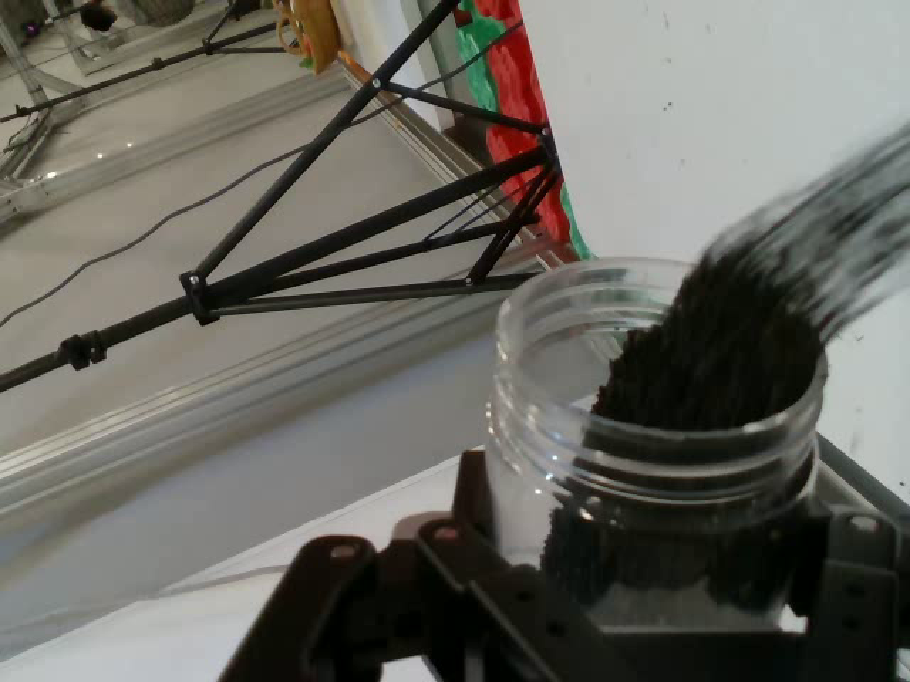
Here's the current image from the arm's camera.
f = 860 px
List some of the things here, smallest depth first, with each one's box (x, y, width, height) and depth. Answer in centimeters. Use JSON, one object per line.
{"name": "black tripod", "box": [0, 0, 560, 392], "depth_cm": 95.7}
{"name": "red plastic bag", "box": [488, 28, 58, 94], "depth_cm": 105.4}
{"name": "green plastic bag", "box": [458, 0, 47, 112], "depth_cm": 119.7}
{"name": "red plastic bag", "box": [486, 125, 84, 117], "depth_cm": 125.5}

